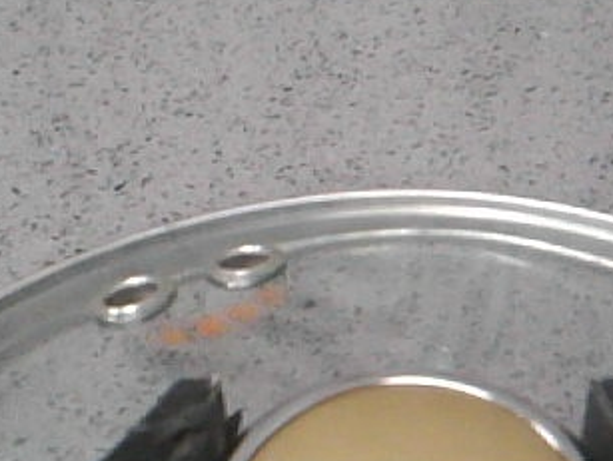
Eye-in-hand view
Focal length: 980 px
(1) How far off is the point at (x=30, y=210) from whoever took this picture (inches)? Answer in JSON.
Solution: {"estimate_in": 9.4}
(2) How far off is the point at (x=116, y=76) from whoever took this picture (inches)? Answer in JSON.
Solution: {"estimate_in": 10.6}
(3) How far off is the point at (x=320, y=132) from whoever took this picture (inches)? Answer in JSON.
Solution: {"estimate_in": 9.9}
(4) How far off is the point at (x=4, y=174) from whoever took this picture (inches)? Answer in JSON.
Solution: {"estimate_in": 9.7}
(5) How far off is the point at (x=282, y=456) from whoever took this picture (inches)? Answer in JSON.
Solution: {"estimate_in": 4.1}
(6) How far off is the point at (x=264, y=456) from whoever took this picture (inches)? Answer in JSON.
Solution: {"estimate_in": 4.1}
